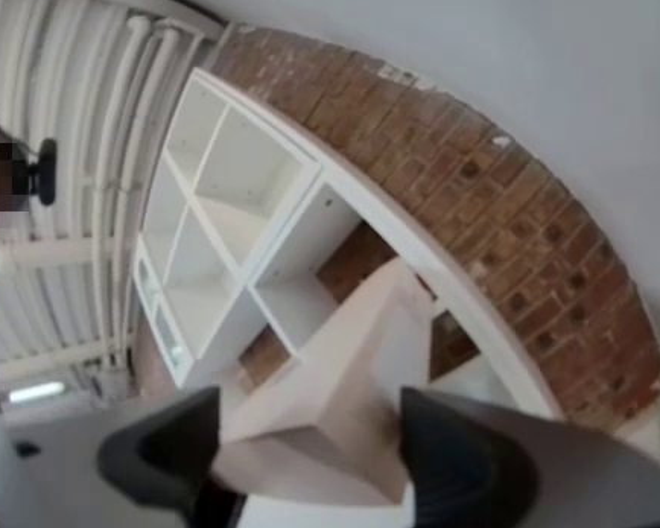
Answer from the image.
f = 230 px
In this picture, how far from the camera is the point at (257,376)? 88.3 centimetres
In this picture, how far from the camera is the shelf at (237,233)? 50.7 centimetres
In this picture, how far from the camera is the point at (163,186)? 69.5 centimetres
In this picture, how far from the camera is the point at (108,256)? 133.5 centimetres
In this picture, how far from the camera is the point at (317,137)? 64.0 centimetres
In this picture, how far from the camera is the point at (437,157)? 49.9 centimetres
